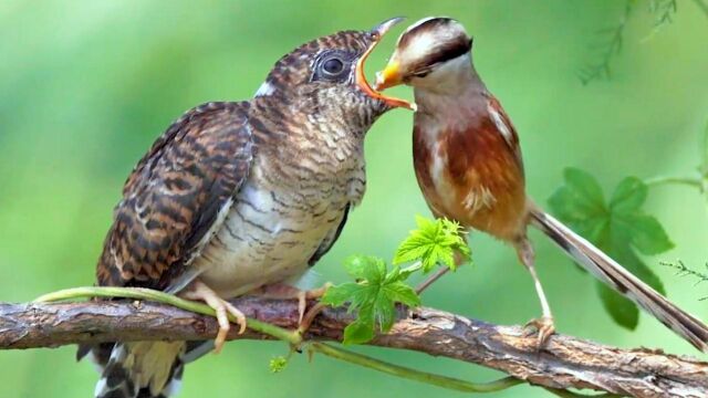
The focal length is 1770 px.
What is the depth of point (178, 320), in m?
0.658
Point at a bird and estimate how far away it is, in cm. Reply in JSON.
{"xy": [493, 166], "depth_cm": 69.4}
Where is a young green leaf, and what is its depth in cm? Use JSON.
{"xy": [613, 230], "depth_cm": 74.3}
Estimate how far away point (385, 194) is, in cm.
91.5
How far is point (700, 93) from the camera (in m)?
0.922
